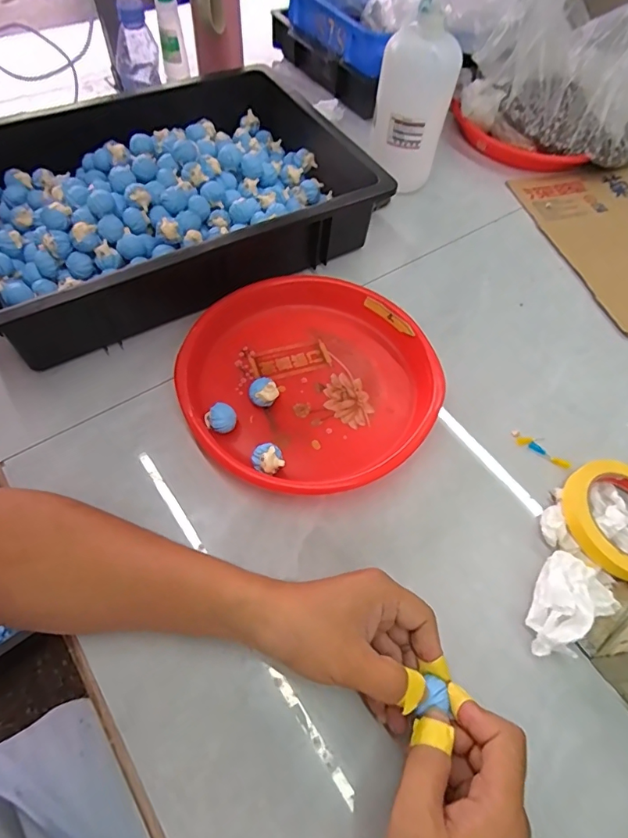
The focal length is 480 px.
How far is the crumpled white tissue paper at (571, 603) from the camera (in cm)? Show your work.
Edge pixels: (532, 653), (610, 590)
Physical size ≈ 8.1 cm
Apparent size = sqrt((610 - 532)^2 + (653 - 590)^2) = 100 px
Distance from the camera = focal length * physical size / apparent size = 480 * 8.1 / 100 = 38.9 cm
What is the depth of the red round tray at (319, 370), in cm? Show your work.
Edge pixels: (174, 384), (445, 384)
Physical size ≈ 27.5 cm
Apparent size = 445 - 174 = 271 px
Distance from the camera = focal length * physical size / apparent size = 480 * 27.5 / 271 = 48.7 cm
